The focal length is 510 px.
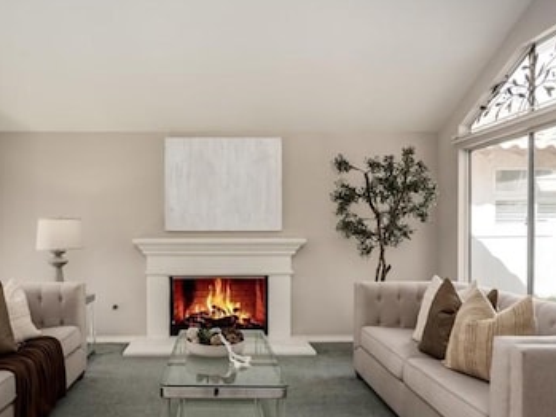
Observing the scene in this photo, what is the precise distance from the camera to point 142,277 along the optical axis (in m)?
5.47

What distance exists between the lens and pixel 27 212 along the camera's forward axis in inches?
212

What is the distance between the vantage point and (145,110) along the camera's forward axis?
17.3 ft

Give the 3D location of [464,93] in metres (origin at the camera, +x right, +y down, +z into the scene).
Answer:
(1.84, -1.15, 5.46)

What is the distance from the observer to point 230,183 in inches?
218

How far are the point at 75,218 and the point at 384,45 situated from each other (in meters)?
3.42

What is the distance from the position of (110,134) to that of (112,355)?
237 cm

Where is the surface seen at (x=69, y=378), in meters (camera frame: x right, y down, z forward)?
(-1.56, 1.27, 3.64)

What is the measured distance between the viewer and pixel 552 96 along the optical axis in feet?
14.1

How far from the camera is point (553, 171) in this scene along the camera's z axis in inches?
172

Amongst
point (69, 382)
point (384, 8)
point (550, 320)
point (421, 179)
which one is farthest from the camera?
point (421, 179)

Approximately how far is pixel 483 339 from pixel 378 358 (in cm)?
104

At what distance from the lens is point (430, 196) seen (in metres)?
5.29

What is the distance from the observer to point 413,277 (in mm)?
5907

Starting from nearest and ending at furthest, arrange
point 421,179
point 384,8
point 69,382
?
1. point 69,382
2. point 384,8
3. point 421,179

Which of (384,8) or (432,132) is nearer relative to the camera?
(384,8)

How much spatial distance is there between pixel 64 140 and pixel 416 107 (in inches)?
149

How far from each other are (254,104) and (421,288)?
247cm

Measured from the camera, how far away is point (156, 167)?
5.55 metres

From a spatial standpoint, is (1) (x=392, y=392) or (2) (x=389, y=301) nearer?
(1) (x=392, y=392)

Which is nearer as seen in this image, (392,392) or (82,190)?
(392,392)

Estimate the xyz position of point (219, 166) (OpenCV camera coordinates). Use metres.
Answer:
(-0.65, -0.45, 5.54)

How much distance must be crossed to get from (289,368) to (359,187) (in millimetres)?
2245
